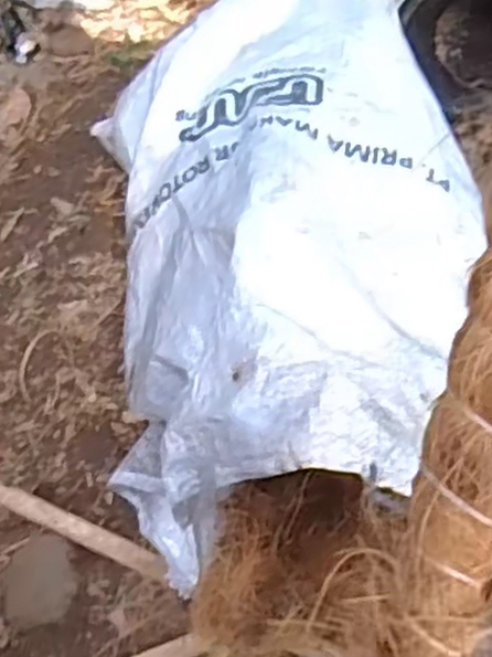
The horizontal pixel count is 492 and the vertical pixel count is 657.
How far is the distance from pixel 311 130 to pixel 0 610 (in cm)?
56.0

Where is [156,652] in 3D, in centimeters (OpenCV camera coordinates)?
(-8.1, 28.8, 75.3)

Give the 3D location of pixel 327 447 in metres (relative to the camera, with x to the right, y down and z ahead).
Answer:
(0.050, 0.073, 0.507)

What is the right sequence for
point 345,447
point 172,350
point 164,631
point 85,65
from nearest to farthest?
1. point 345,447
2. point 172,350
3. point 164,631
4. point 85,65

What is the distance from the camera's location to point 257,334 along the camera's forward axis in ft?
1.85

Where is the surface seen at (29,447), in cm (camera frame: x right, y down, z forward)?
(-25.0, 13.6, 95.0)

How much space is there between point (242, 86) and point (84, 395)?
40.3 cm

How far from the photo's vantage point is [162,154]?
89.5cm

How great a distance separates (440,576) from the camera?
11.13 inches

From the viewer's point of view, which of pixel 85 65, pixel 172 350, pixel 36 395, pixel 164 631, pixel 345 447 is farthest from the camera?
pixel 85 65

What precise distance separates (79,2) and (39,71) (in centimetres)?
21.6

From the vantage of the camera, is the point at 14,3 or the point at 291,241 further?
the point at 14,3

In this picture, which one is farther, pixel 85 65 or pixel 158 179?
pixel 85 65

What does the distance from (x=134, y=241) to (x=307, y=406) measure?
1.255 ft

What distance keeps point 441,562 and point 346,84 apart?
2.103 ft

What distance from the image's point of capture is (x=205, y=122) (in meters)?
0.85

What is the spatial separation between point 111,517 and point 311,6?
0.64 meters

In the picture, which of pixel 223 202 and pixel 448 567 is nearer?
pixel 448 567

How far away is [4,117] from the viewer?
1290mm

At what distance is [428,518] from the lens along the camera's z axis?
0.28 meters

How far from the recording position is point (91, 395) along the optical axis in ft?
3.17

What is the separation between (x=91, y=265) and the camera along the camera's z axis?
105.8cm

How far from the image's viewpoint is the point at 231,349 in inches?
22.48
